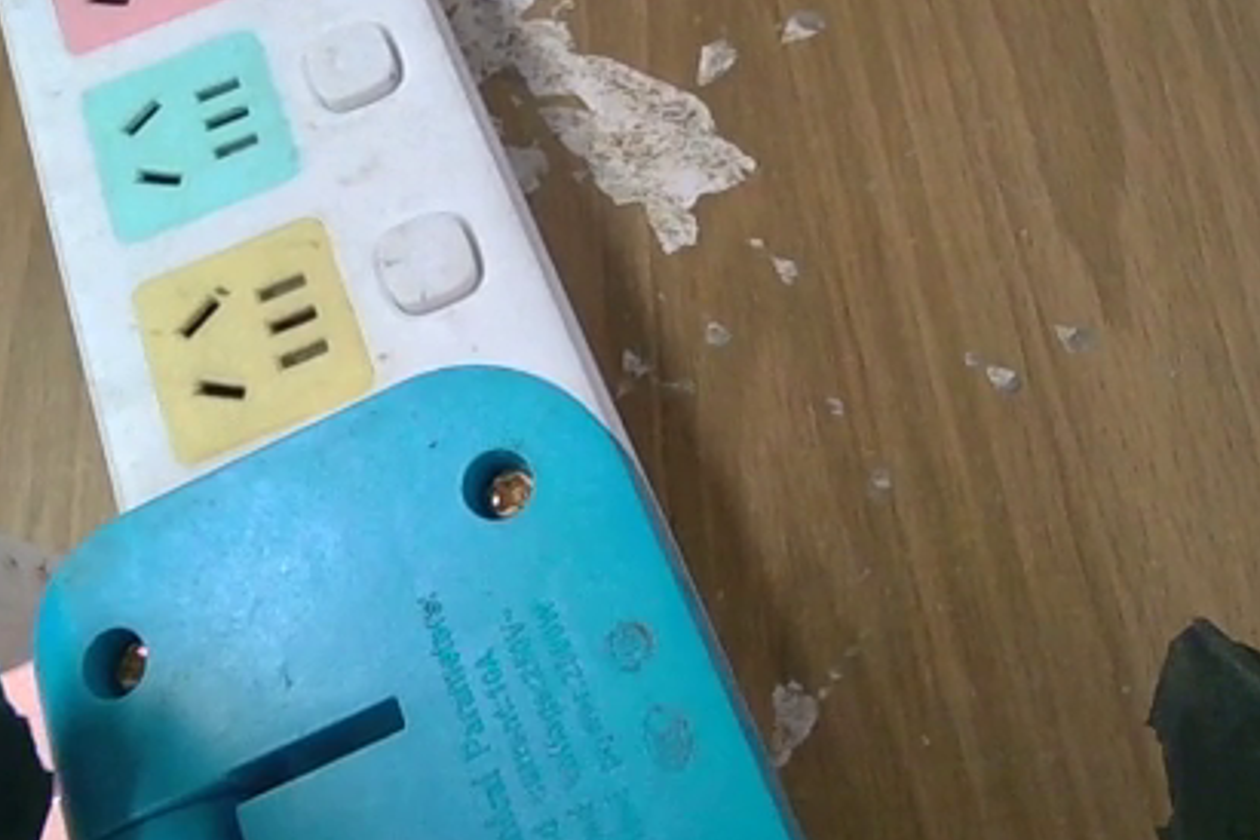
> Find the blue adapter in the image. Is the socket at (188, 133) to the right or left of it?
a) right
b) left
b
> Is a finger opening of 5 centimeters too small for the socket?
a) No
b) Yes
a
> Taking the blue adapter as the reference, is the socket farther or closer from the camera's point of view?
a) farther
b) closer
a
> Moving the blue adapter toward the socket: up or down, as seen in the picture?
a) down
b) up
b
